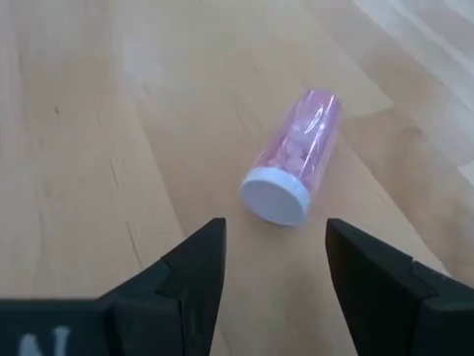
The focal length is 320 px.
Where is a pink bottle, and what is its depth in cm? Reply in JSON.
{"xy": [283, 179], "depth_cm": 11.8}
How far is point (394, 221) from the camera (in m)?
0.144
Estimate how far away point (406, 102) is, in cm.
19.4
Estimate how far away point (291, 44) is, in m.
0.213
